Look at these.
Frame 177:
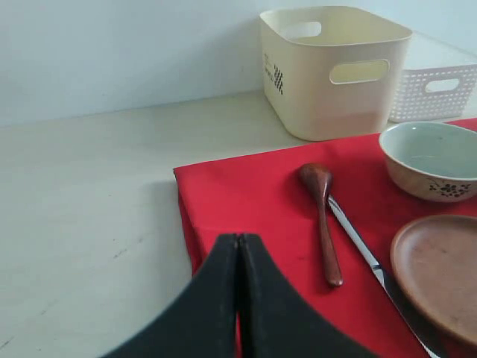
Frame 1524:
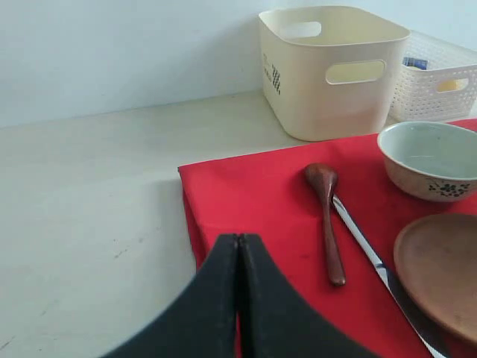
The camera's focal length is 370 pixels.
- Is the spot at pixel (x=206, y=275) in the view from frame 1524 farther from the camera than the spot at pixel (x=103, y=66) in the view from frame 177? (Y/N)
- N.
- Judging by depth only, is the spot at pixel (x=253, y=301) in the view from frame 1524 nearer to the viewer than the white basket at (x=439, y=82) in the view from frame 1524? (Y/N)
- Y.
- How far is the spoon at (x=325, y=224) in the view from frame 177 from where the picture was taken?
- Around 371 mm.
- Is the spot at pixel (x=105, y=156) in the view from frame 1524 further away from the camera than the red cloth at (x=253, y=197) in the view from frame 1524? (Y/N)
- Y.
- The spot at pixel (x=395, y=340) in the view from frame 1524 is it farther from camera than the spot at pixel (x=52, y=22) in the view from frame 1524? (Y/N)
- N.
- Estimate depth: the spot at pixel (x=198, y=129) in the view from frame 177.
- Around 587 mm.
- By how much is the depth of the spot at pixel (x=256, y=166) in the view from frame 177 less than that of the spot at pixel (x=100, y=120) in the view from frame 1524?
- 169 mm.
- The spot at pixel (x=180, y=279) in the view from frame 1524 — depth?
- Around 342 mm.
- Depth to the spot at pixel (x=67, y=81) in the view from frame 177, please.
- Around 608 mm.
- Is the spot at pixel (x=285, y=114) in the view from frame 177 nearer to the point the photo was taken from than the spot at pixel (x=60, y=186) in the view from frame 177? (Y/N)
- N.
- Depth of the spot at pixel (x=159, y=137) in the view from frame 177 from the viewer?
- Around 568 mm.
